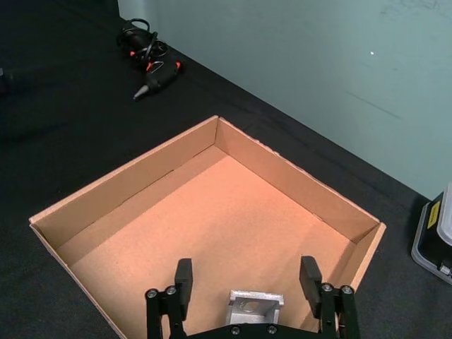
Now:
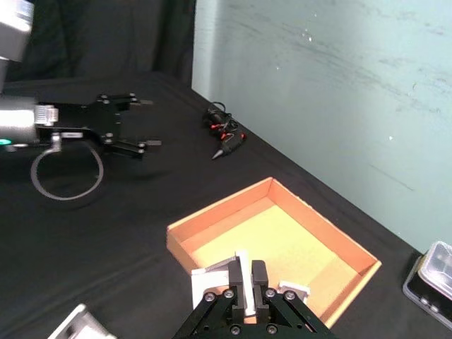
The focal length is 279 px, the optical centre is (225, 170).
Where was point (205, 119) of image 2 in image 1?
[122, 45]
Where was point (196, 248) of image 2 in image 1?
[98, 245]
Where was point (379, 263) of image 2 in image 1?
[383, 226]
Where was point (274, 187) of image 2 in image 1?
[222, 130]
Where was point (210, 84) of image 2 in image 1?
[144, 11]
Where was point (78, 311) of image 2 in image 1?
out of view
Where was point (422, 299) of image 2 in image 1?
[442, 268]
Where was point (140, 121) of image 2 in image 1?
[24, 55]
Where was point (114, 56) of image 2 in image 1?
out of view
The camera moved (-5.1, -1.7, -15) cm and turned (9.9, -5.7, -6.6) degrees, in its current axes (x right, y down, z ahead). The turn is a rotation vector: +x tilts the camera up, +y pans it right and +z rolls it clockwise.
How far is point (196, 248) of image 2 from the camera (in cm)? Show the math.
Same point in image 1: (98, 245)
Lens distortion: small
Without the rotation = (98, 245) rotated by (-9.9, 5.7, 6.6) degrees = (113, 281)
Parallax in x = 113 - 196 = -83 px
Pixels from centre = 113 - 225 = -112 px
Depth = (focal length · move right - pixels from centre · move ahead) / parallax = (279 · (-5.1) - (-112) · (-15)) / (-83) = (-1422.9 - 1680) / (-83) = -3102.9 / (-83) = 37.4 cm
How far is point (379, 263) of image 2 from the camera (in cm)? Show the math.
Same point in image 1: (383, 226)
Lens distortion: small
Without the rotation = (383, 226) rotated by (-9.9, 5.7, 6.6) degrees = (422, 306)
Parallax in x = 422 - 379 = 43 px
Pixels from centre = 422 - 225 = 197 px
Depth = (focal length · move right - pixels from centre · move ahead) / parallax = (279 · (-5.1) - 197 · (-15)) / 43 = (-1422.9 - (-2955)) / 43 = 1532.1 / 43 = 35.6 cm
